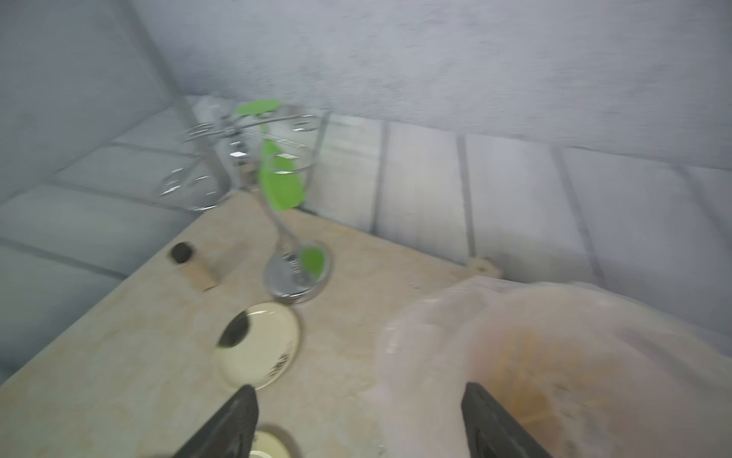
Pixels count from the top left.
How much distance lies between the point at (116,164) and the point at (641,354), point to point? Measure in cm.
Estimated: 87.8 cm.
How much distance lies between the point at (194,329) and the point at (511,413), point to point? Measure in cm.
Estimated: 54.3 cm.
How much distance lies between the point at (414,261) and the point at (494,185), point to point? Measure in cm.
Estimated: 20.7 cm.
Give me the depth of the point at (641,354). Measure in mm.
Close to 191 mm.
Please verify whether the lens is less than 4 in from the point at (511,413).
no
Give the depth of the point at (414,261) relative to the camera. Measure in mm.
535 mm from the camera.
